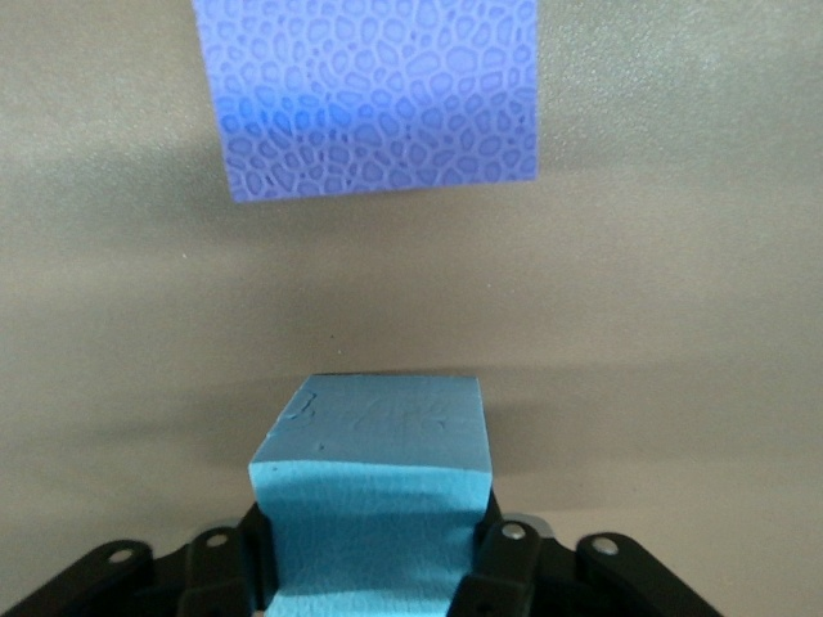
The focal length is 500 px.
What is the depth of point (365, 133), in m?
0.089
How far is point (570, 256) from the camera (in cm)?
15.3
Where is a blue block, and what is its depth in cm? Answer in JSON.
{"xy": [372, 503], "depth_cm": 12.0}
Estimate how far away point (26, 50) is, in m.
0.143
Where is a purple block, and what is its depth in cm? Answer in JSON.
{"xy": [381, 98], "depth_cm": 8.6}
